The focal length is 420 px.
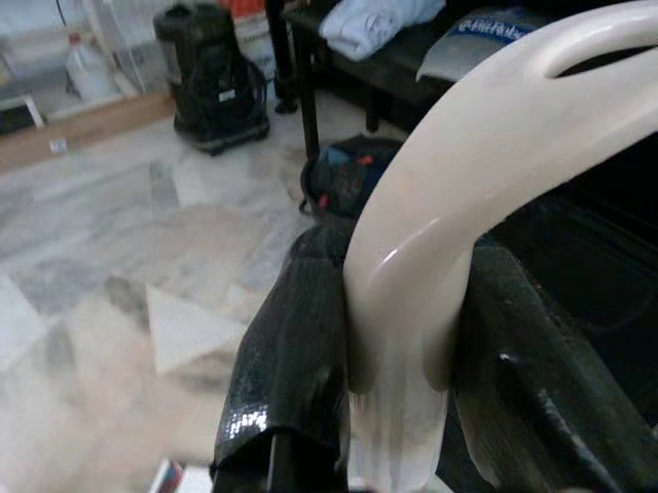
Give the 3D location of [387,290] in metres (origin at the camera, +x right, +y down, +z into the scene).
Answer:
(0.009, 0.007, 0.062)

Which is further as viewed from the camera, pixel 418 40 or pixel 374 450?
pixel 418 40

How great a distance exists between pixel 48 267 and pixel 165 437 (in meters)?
0.591

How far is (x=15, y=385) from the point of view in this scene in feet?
2.809

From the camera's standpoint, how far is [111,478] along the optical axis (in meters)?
0.743

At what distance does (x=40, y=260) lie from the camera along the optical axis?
1092mm

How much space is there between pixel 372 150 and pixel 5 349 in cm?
91.4

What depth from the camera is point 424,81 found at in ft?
2.382

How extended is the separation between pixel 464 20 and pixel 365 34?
0.181 meters

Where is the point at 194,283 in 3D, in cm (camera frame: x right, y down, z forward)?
(-32.6, 10.5, 100.4)

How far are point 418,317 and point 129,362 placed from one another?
95.6 cm

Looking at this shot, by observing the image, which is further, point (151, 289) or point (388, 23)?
point (151, 289)

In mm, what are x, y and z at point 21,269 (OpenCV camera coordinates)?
(-801, 75, 1073)

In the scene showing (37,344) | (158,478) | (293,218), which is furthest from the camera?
(293,218)

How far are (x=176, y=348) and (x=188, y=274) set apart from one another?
201 millimetres

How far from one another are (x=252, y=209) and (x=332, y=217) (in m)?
0.472

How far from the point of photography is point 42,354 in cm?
89.8

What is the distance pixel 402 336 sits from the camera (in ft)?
0.217

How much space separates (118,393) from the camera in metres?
0.835

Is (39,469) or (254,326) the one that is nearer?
(254,326)

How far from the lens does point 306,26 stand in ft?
3.161

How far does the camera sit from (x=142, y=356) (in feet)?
2.899

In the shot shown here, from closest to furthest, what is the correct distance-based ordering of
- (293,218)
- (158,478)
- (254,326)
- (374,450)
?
(254,326), (374,450), (158,478), (293,218)
